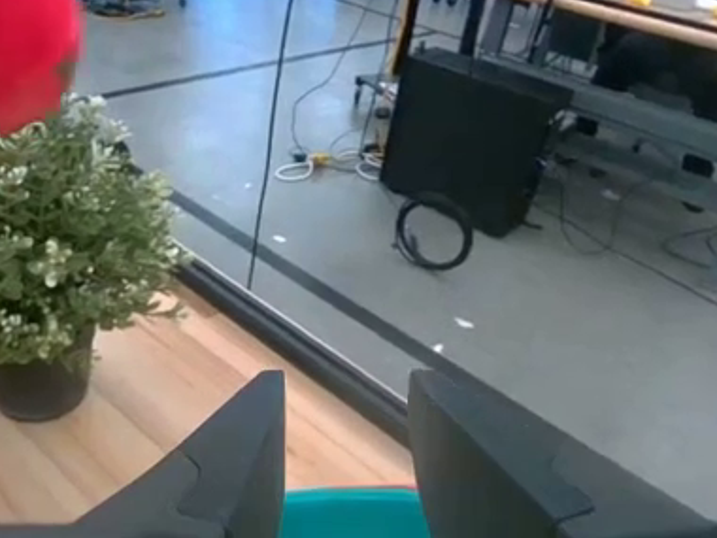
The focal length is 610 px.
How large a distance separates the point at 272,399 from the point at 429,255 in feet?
6.958

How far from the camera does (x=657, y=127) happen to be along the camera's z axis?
222.9 cm

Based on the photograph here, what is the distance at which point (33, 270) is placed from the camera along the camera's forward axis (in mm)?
275

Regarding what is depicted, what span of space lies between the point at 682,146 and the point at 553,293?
684mm

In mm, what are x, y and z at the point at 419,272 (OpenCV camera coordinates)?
(202, 14, 2111)

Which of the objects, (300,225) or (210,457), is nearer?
(210,457)

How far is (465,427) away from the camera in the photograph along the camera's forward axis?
0.082 metres

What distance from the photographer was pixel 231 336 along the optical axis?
1.662 ft

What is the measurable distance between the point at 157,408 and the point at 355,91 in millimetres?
3329

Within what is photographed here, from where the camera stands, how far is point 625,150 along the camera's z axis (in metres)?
2.580

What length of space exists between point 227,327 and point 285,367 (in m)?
0.067

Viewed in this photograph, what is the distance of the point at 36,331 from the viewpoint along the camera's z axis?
0.298 m

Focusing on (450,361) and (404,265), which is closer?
(450,361)

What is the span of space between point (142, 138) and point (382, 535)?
265.7 centimetres

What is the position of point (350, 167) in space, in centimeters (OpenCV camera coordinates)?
(-4.6, -45.2, 274.6)

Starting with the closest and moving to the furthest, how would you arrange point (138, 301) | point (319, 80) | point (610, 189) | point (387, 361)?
point (138, 301) < point (387, 361) < point (610, 189) < point (319, 80)

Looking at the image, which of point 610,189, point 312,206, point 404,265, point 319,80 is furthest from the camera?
point 319,80

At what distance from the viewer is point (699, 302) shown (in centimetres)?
225.8

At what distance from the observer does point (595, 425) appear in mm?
1656

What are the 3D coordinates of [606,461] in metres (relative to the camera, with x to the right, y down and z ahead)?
(0.588, 0.461, 1.506)

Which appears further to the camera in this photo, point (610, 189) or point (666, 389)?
point (610, 189)

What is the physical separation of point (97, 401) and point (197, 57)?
3628 millimetres

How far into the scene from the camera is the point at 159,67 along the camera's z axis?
11.330 ft
